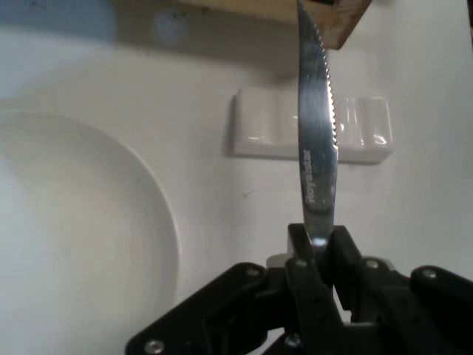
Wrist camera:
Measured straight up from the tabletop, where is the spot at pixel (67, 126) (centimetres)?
2.6
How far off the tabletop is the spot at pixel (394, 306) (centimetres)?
17.8
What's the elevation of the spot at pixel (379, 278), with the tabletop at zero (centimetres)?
15.9
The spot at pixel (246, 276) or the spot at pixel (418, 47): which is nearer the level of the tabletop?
spot at pixel (418, 47)
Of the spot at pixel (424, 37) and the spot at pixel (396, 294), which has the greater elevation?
spot at pixel (396, 294)
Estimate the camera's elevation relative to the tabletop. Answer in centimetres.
28.5
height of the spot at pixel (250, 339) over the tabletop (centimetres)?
14.6
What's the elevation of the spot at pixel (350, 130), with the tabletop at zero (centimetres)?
1.9
